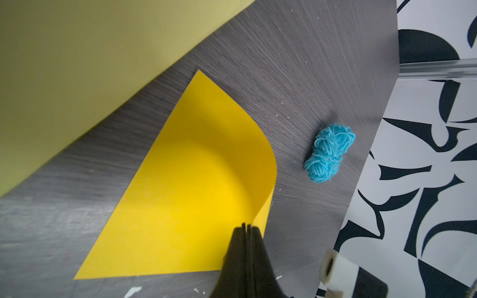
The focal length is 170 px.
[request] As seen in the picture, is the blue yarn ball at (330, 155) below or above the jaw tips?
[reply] Above
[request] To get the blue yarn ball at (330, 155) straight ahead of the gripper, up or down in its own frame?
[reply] Down
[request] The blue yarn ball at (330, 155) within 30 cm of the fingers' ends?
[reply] Yep
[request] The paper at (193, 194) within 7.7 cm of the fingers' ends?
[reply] Yep
